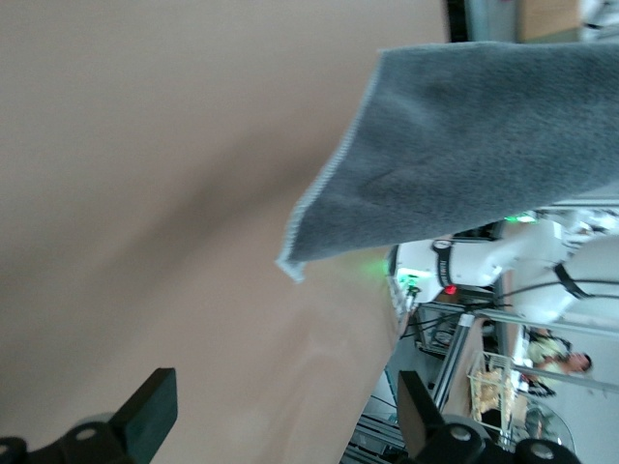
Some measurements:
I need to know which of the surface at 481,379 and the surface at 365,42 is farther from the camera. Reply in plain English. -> The surface at 481,379 is more distant.
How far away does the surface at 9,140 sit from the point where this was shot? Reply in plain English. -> 33.6 centimetres or so.
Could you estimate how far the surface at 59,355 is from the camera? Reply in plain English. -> Roughly 37.6 centimetres.
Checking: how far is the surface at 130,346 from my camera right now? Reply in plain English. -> The camera is 43.6 centimetres from the surface at 130,346.
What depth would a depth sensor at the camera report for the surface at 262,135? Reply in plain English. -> I'd estimate 59.7 centimetres.
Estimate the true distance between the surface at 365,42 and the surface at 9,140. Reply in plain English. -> approx 73.8 centimetres
